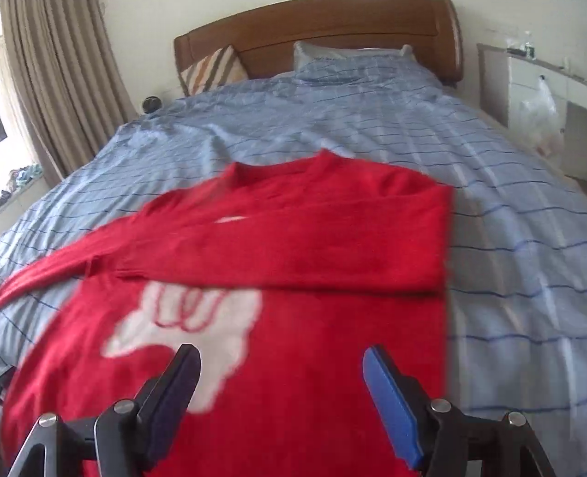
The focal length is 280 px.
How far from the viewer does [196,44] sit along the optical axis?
152.4cm

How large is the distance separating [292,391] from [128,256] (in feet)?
0.75

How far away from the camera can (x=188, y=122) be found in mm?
949

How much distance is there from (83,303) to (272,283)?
0.619 ft

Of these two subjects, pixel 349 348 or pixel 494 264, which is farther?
pixel 494 264

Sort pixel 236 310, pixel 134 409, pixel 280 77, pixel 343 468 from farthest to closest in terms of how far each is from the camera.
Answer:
pixel 280 77 → pixel 236 310 → pixel 343 468 → pixel 134 409

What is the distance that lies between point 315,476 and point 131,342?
149 mm

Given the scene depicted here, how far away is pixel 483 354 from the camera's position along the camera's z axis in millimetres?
130

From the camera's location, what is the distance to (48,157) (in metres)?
1.38

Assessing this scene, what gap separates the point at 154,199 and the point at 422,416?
0.41 metres

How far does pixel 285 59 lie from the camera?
1.47m

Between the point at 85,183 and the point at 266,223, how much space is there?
2.162 ft

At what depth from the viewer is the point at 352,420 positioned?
113 mm

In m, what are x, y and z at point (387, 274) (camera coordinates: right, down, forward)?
(0.065, 0.023, 0.188)

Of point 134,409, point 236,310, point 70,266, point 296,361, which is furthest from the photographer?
point 70,266

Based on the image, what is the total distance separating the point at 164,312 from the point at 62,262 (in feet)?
0.74

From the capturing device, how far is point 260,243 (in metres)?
0.24

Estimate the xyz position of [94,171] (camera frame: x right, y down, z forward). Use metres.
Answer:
(-0.644, -0.245, 0.751)

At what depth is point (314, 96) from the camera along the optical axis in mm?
938

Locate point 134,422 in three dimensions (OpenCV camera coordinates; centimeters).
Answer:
(-4.4, 4.9, 5.6)

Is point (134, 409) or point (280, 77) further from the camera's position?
point (280, 77)

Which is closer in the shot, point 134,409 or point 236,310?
point 134,409

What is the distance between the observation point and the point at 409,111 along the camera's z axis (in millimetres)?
622
